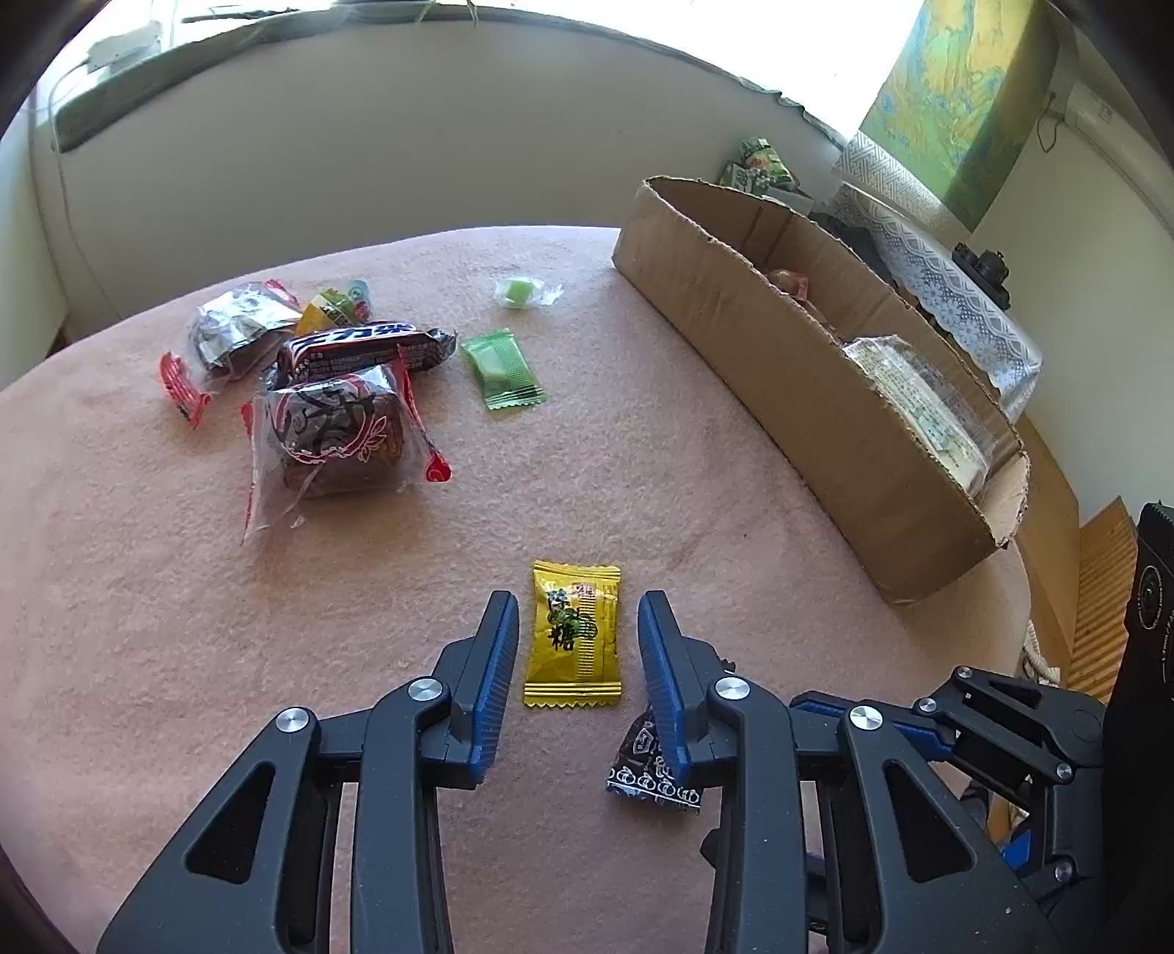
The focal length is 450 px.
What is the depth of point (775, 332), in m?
0.17
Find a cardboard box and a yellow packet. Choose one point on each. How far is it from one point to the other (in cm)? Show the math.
Cardboard box: pixel (695, 246), depth ≈ 18.8 cm
Yellow packet: pixel (572, 667), depth ≈ 12.4 cm
Difference across the image ≈ 17.6 cm
Depth difference = 18.8 - 12.4 = 6.4 cm
Distance = √(difference across the image² + depth difference²) = √(17.6² + 6.4²) = 18.7 cm
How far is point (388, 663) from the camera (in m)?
0.12
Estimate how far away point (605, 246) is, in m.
0.27
